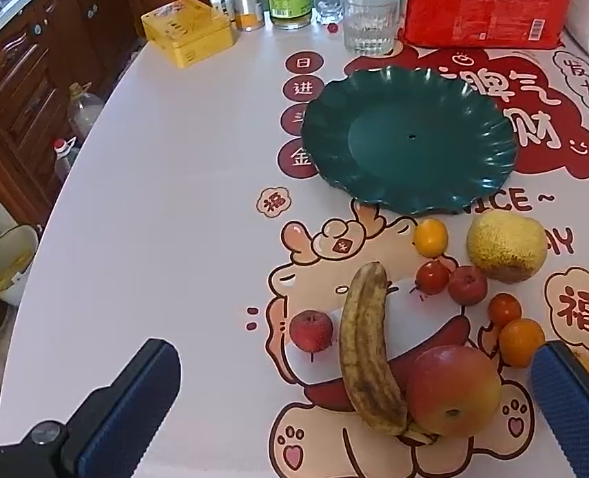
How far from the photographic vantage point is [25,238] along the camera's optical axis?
4.048 ft

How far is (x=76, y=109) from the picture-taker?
1461 mm

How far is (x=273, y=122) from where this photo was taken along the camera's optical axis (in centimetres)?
50.7

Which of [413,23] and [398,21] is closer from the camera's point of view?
[413,23]

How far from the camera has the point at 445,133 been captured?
1.495ft

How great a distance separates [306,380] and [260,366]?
0.04 meters

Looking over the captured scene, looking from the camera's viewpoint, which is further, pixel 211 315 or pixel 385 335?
pixel 211 315

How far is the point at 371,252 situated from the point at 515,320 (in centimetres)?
14.5

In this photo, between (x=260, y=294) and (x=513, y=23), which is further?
(x=513, y=23)

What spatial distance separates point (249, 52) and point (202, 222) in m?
0.33

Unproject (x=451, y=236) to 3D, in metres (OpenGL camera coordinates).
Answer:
(0.149, 0.001, -0.385)

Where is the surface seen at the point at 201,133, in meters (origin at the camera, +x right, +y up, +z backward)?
(-0.118, 0.130, -0.510)

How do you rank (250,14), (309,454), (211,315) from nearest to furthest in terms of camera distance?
(309,454), (211,315), (250,14)

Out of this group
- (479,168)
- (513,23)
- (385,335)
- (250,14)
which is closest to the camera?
(385,335)

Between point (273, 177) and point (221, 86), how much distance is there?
20.6 cm

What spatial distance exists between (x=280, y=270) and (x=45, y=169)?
1.34 metres

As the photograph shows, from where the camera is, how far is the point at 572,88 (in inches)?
20.06

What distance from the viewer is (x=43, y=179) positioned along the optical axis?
4.328ft

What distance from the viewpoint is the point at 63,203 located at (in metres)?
0.47

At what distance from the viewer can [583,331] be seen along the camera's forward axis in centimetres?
31.0

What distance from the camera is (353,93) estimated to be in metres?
0.50

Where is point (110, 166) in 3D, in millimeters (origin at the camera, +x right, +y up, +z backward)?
(-235, 88, -497)

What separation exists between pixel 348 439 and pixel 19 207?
4.350 feet
